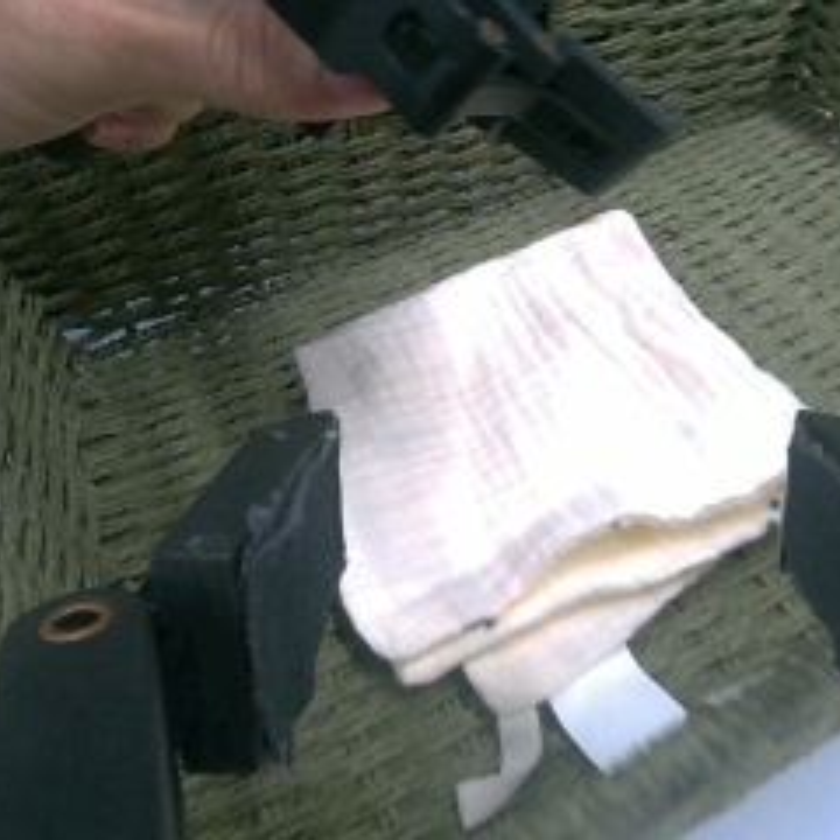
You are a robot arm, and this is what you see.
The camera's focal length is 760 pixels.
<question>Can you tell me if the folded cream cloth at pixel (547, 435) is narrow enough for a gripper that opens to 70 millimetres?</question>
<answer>No.</answer>
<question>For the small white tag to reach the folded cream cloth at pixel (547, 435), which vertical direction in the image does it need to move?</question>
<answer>Up.</answer>
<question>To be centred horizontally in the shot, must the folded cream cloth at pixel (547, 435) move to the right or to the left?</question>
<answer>Left.</answer>
